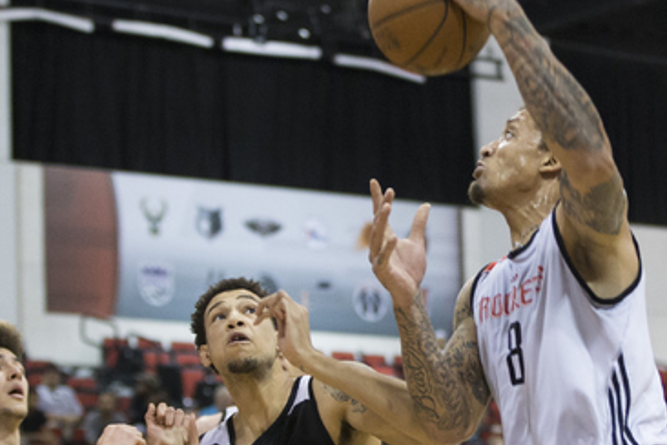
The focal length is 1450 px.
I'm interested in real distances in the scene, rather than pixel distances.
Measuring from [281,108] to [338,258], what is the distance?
237cm

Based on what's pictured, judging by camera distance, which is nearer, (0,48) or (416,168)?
(0,48)

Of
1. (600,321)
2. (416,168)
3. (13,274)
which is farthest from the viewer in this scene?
(416,168)

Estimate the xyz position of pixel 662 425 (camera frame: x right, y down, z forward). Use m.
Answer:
(0.77, 0.48, 3.44)

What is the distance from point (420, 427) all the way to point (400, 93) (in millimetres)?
18876

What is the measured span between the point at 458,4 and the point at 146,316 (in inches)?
650

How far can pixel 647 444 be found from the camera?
3.38 metres

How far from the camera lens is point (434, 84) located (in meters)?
22.8

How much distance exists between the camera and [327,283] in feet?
69.5

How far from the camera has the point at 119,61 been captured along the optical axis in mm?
20198

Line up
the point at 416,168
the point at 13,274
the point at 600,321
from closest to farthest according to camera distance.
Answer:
the point at 600,321
the point at 13,274
the point at 416,168

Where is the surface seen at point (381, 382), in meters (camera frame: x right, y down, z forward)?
(0.13, 0.44, 4.04)

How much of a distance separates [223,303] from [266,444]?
1.59 feet

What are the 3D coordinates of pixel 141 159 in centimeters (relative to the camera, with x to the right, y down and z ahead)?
(-268, -88, 2015)

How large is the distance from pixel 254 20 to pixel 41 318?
16.1 feet

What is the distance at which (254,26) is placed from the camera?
20.1 meters

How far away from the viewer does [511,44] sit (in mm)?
3293

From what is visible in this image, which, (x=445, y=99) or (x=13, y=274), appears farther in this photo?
(x=445, y=99)

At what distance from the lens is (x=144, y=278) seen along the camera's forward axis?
1970 centimetres

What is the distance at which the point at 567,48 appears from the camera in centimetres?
2371

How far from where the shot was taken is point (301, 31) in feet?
65.7

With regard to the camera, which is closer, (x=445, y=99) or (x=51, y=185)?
(x=51, y=185)

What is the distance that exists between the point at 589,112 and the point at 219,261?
17.3 m
